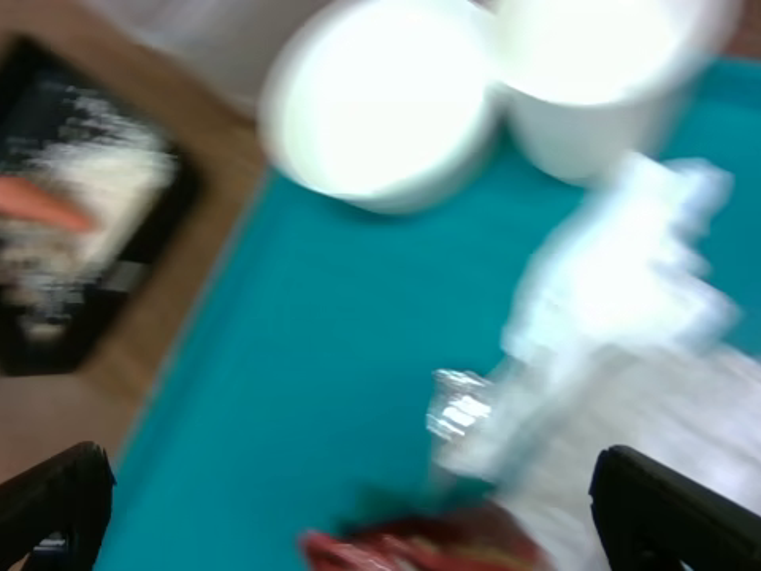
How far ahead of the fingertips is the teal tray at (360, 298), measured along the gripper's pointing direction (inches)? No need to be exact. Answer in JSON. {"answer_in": 7}
